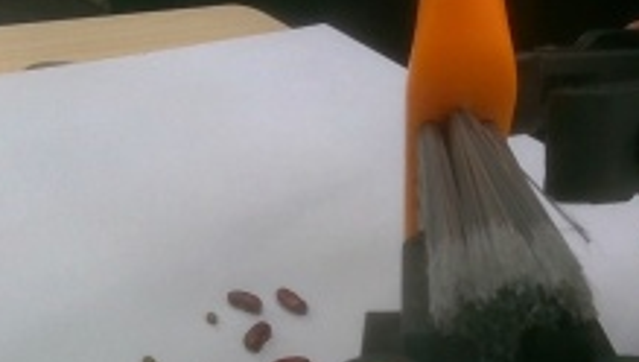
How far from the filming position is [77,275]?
0.931 ft

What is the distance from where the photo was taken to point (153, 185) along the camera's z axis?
35.0 centimetres

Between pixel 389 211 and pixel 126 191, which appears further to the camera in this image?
pixel 389 211

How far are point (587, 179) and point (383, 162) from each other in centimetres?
29.9

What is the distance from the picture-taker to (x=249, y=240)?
32.7cm

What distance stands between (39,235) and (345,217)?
0.501ft

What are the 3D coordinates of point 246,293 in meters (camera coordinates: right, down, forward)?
(-0.032, 0.050, 0.287)

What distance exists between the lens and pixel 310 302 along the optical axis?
0.977 ft

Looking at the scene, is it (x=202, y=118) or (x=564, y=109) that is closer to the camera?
(x=564, y=109)

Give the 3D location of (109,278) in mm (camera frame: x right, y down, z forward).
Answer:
(-89, 43, 286)

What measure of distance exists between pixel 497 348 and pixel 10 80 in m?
0.394

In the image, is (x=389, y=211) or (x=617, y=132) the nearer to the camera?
(x=617, y=132)

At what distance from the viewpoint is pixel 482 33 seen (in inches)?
4.94

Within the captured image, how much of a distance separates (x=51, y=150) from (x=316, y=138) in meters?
0.158

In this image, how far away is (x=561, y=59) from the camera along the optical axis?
0.173 metres

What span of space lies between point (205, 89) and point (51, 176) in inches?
5.69

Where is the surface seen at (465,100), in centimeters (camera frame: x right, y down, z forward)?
(3.0, -1.6, 12.8)

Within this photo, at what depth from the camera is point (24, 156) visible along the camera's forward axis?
1.140 ft

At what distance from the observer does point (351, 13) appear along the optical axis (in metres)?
1.131

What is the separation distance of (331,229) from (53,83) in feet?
0.648

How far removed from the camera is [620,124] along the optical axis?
0.127m

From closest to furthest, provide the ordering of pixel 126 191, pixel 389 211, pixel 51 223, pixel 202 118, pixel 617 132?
pixel 617 132, pixel 51 223, pixel 126 191, pixel 389 211, pixel 202 118

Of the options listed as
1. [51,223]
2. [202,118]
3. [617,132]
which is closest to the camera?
[617,132]
